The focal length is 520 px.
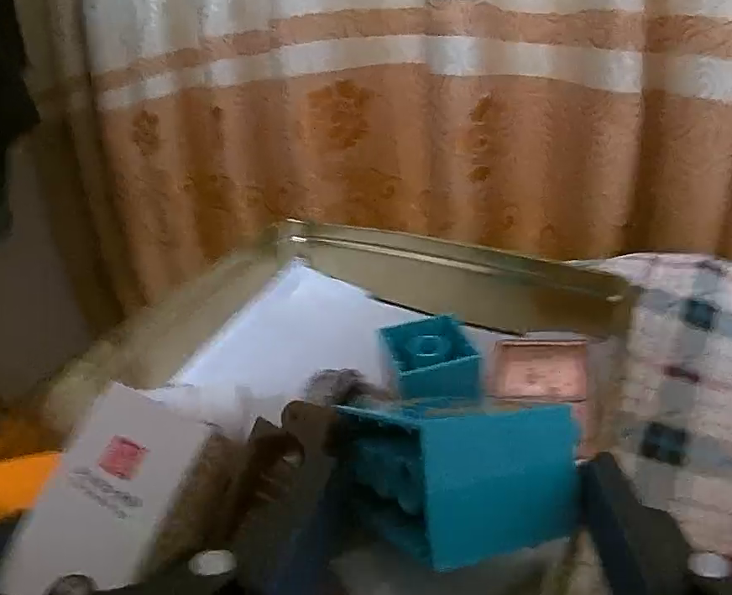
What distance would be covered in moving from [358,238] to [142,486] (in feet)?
0.621

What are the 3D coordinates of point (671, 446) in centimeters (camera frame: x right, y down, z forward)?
(13.3, 6.5, 19.1)

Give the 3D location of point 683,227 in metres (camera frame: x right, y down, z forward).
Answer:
(0.257, -0.061, 0.362)

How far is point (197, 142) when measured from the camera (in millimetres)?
754

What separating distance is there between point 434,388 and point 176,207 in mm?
734

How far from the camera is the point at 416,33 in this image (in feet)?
1.659

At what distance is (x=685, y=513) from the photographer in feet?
0.527

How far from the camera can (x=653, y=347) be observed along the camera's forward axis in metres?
0.246

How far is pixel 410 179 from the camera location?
594 mm

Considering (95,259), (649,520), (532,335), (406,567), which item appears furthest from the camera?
(95,259)

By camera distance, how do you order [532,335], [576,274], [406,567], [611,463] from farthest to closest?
[532,335] > [576,274] > [406,567] > [611,463]

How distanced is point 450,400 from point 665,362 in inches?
5.55

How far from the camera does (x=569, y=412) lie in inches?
4.15

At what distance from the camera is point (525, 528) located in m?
0.097

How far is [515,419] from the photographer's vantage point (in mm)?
100

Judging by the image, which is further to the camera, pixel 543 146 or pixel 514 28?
pixel 543 146

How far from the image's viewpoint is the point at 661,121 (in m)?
0.346

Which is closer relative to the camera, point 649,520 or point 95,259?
point 649,520

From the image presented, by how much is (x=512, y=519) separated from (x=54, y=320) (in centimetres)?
137.5

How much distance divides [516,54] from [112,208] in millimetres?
782

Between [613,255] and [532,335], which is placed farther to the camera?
[613,255]

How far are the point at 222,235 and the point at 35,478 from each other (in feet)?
2.355

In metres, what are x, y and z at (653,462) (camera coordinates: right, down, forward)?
(0.120, 0.070, 0.186)
